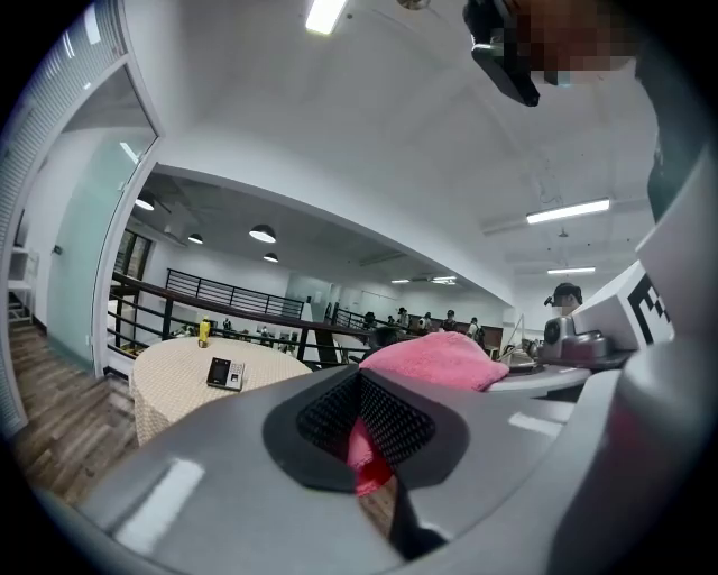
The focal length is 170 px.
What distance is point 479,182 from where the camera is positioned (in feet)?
8.69

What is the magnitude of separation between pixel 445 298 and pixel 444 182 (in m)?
5.42

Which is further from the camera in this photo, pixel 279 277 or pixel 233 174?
pixel 279 277

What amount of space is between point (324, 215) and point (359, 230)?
1.681ft

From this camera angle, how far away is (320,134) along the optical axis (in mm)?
1914

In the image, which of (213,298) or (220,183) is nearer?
(220,183)

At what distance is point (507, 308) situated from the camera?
504.3 centimetres

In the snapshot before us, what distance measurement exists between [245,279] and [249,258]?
3.092 ft

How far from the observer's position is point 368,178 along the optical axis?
2.22 metres

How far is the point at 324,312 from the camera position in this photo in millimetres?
8904

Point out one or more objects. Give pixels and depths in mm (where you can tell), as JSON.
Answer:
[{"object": "glass partition", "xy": [79, 259]}, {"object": "ceiling", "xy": [370, 125]}, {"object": "black railing", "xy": [214, 295], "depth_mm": 6180}]

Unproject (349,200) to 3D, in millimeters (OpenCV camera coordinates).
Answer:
(-114, -1073, 2025)

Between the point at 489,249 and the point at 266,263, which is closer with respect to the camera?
the point at 489,249

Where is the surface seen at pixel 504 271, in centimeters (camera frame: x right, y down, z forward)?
(478.6, -43.6, 453.9)

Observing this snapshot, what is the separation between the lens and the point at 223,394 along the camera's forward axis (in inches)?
23.02

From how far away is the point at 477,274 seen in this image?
3453mm

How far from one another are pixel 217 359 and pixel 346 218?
1.85m

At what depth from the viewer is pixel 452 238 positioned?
10.106ft
